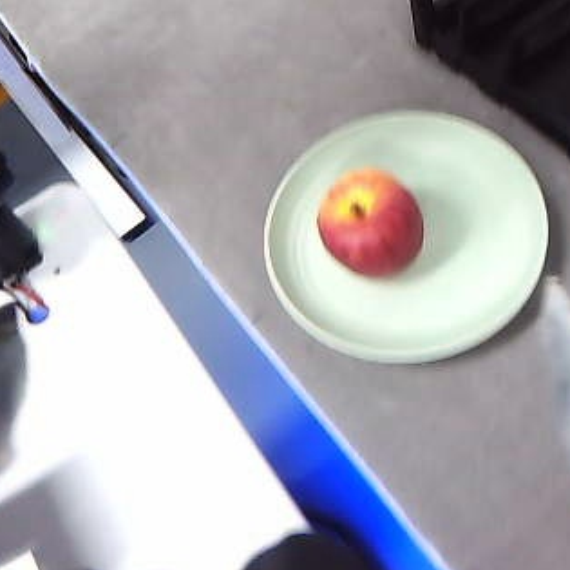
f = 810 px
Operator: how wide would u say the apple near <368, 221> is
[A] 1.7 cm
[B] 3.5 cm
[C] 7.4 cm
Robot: [C] 7.4 cm
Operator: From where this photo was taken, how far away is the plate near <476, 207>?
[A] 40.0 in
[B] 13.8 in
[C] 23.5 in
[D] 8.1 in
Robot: [C] 23.5 in
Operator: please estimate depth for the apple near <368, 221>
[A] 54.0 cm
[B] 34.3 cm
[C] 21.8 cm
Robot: [A] 54.0 cm
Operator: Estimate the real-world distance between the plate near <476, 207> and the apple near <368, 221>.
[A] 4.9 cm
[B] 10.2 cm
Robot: [B] 10.2 cm
